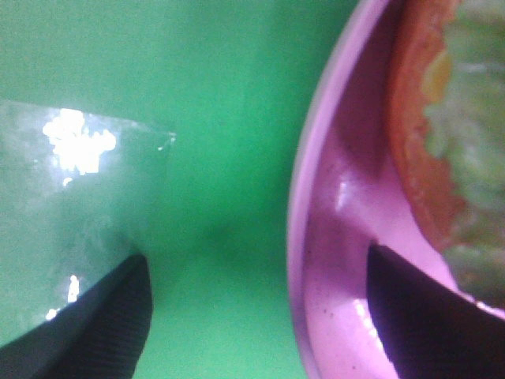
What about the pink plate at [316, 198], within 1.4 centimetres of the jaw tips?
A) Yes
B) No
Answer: B) No
